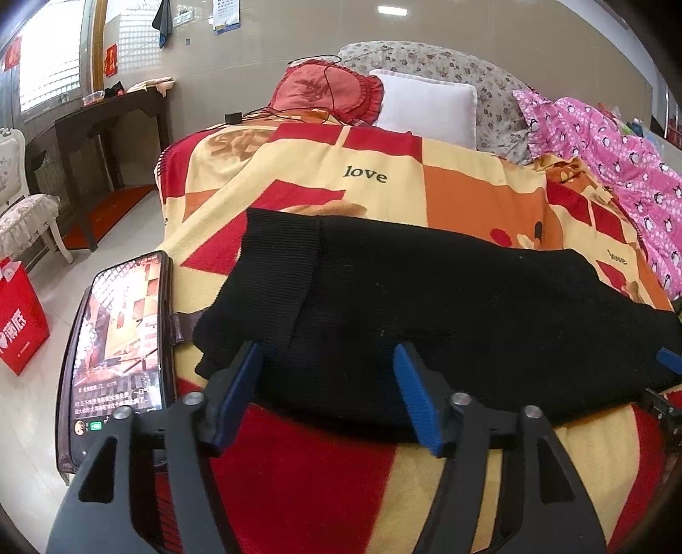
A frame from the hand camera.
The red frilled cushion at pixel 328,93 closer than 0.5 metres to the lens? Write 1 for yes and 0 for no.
0
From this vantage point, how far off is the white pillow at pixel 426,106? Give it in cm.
Its depth is about 69.4 centimetres.
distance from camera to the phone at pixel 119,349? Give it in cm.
Around 11.4 centimetres.
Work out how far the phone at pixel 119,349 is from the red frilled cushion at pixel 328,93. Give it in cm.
About 94.6 centimetres, straight-line.
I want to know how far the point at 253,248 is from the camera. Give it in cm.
Roughly 15.8 centimetres from the viewpoint.
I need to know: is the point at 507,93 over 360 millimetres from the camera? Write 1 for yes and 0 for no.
1
